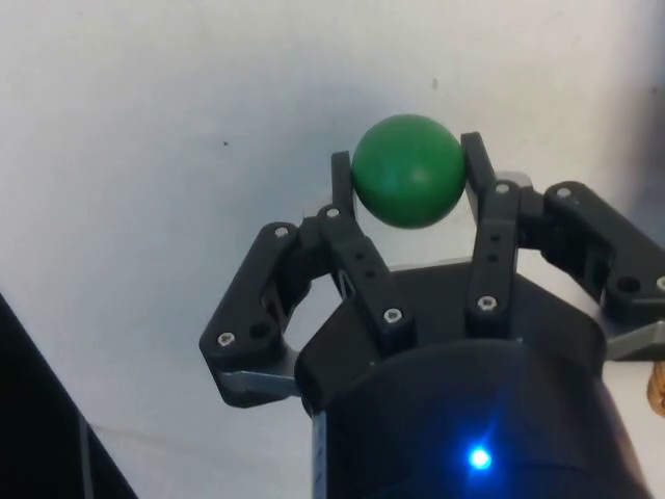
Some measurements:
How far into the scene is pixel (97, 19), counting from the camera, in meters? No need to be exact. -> It's 0.30 m away.
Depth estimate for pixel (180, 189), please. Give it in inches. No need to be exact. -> 14 in from the camera.
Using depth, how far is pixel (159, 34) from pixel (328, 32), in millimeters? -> About 81 mm.
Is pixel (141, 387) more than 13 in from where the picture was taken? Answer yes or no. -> yes
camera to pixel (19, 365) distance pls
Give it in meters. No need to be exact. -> It's about 0.48 m away.
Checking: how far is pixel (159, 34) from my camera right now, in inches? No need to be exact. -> Maybe 12 in.
